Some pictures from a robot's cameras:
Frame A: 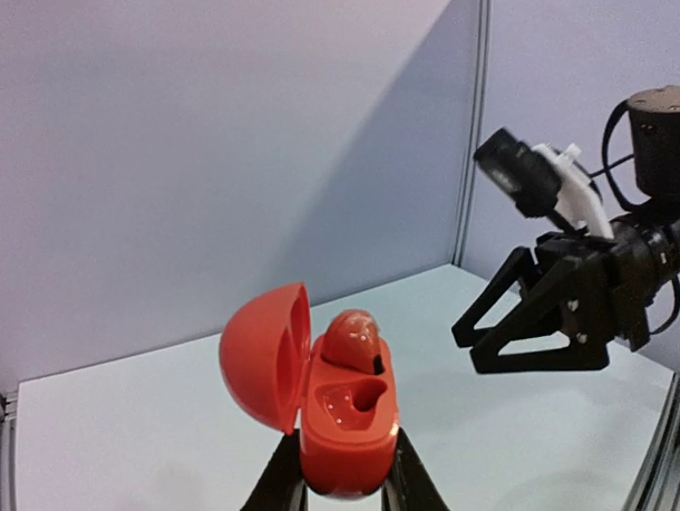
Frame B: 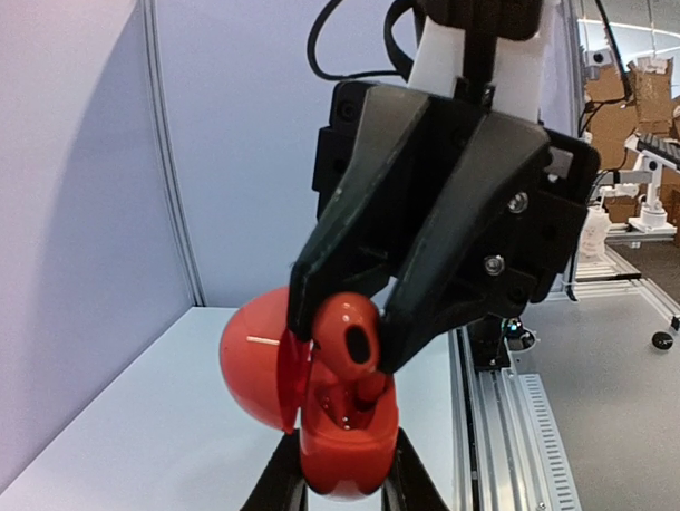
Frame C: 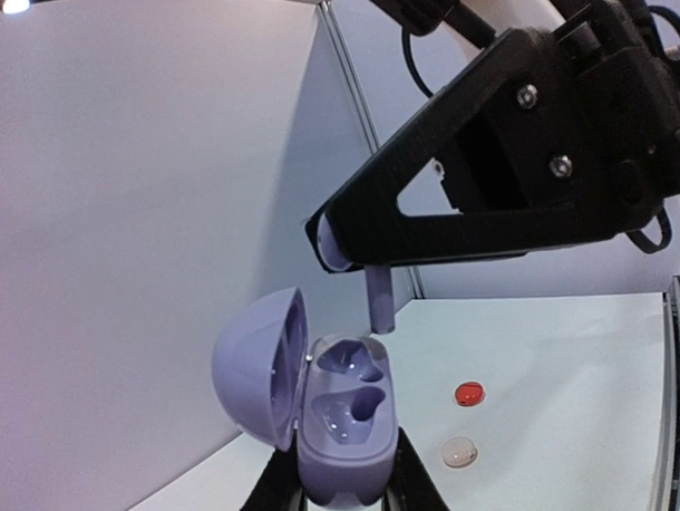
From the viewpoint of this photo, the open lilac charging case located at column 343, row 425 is 7 cm away.
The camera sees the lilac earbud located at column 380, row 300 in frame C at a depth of 9 cm.
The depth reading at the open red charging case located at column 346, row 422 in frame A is 7 cm.
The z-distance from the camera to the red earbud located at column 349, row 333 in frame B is 6 cm.
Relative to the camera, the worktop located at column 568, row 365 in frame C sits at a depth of 56 cm.
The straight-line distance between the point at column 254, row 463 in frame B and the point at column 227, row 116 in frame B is 77 cm.
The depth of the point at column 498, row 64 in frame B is 11 cm.
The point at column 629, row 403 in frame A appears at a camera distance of 52 cm.
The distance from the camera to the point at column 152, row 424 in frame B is 58 cm.
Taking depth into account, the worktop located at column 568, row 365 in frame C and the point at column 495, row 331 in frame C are 22 cm apart.
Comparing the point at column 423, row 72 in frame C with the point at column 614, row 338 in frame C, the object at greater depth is the point at column 423, row 72 in frame C.
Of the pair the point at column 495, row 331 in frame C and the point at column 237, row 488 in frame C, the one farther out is the point at column 495, row 331 in frame C.
